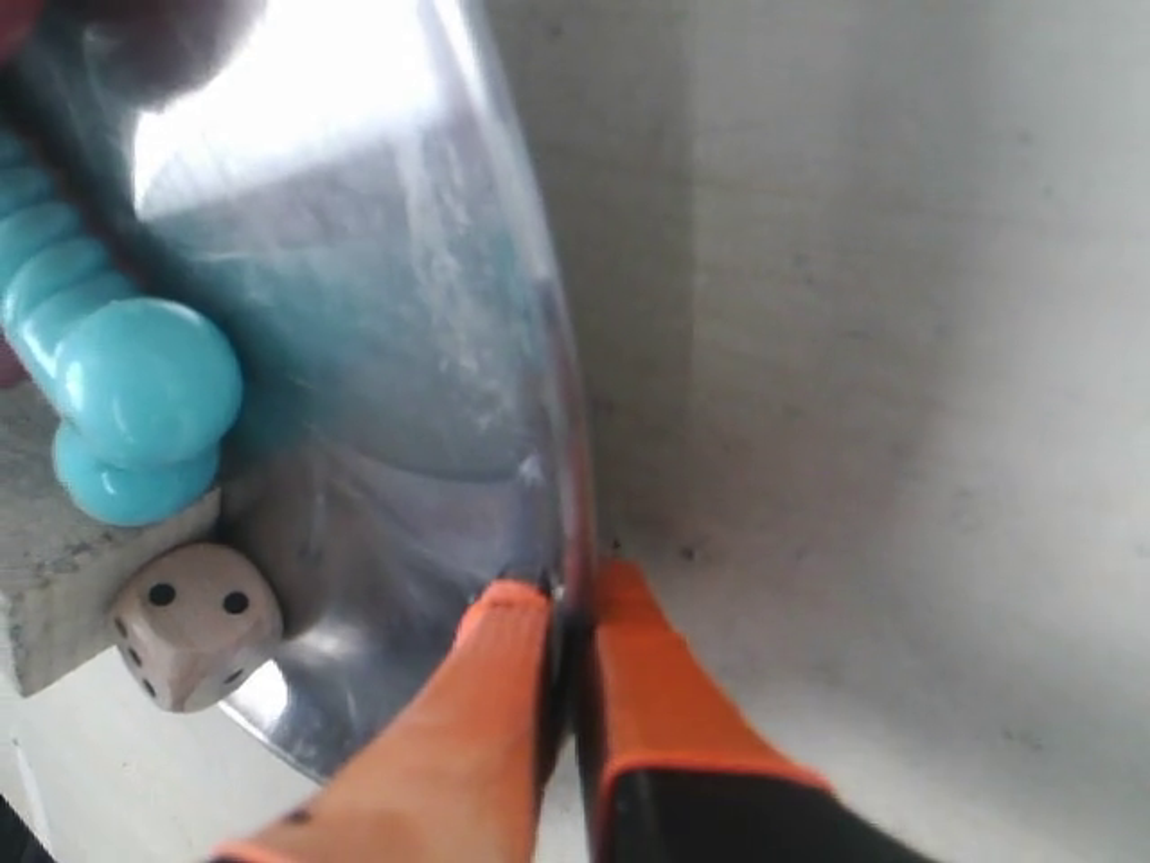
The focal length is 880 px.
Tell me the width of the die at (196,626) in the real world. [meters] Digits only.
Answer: 0.030
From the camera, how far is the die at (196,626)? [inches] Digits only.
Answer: 6.6
